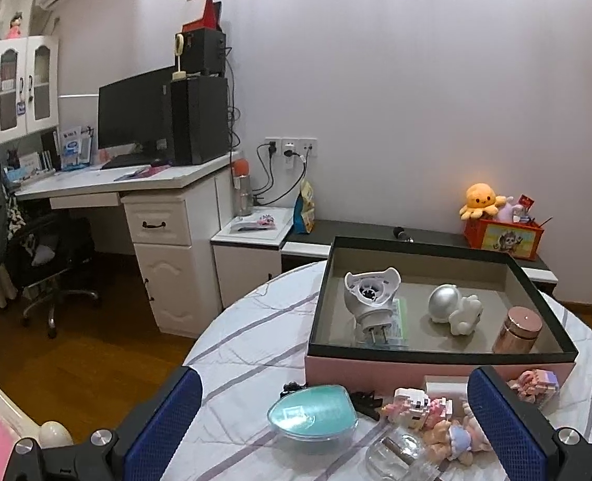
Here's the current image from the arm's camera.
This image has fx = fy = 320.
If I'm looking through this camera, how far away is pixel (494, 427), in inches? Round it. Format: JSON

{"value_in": 3}

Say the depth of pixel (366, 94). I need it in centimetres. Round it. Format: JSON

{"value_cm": 130}

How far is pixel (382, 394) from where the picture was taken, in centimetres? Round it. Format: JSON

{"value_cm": 27}

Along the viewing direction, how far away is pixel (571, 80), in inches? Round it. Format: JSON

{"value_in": 38}

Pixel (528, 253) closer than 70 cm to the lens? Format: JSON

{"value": false}

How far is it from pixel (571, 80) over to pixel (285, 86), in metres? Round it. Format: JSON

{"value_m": 1.40}

